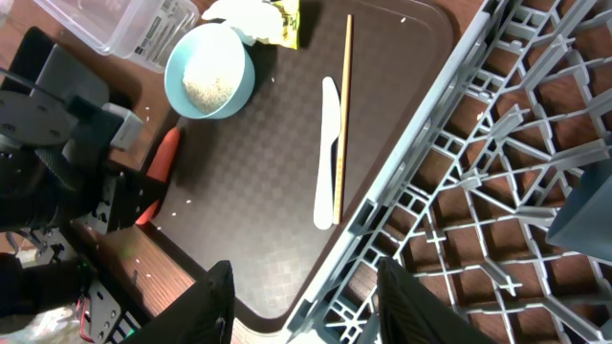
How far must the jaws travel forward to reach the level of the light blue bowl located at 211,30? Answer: 0.344 m.
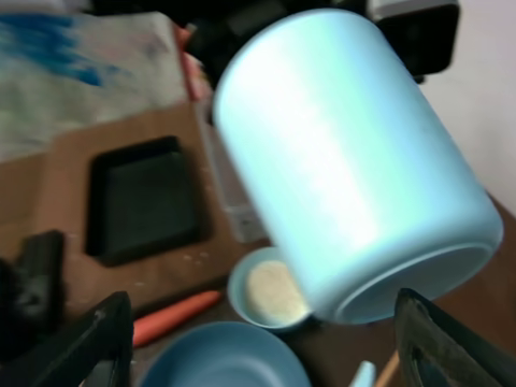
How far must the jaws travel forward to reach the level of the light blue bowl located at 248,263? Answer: 0.343 m.
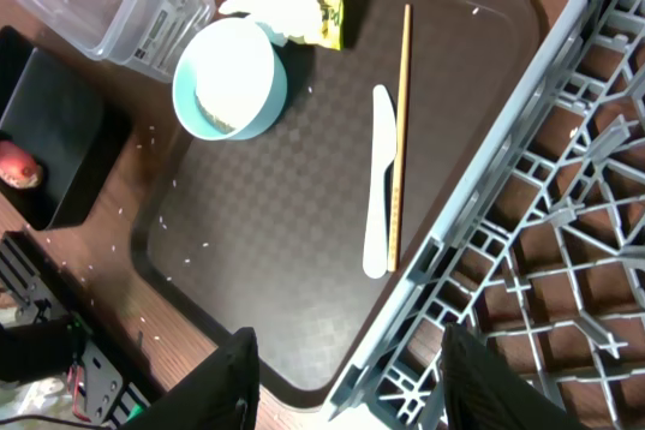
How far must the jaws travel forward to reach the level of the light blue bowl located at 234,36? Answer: 0.347 m.
